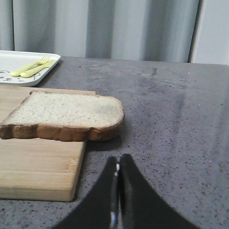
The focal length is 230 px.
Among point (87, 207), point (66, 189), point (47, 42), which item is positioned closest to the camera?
point (87, 207)

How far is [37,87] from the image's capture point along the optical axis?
47.3 cm

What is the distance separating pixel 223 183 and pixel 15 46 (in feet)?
2.31

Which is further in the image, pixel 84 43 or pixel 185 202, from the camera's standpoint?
pixel 84 43

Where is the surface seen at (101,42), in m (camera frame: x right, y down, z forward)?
(-0.041, -0.232, 0.754)

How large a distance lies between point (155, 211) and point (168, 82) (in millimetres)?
501

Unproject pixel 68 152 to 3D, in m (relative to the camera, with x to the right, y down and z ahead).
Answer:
(-0.048, 0.040, 0.251)

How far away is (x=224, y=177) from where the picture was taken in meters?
0.25

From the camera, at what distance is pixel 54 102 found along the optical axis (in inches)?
12.77

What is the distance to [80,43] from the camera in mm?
743

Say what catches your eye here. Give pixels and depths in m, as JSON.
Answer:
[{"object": "wooden cutting board", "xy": [19, 162], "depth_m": 0.231}, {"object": "bread", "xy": [64, 116], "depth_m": 0.288}]

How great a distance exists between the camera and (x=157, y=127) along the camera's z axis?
13.60 inches

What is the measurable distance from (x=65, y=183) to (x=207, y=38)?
2.185 ft

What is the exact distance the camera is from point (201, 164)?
27.1 centimetres

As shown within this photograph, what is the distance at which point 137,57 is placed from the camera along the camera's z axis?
75.7cm

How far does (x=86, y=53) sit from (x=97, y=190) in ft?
2.32

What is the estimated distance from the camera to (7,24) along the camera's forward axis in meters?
0.70

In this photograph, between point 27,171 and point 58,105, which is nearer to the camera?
point 27,171
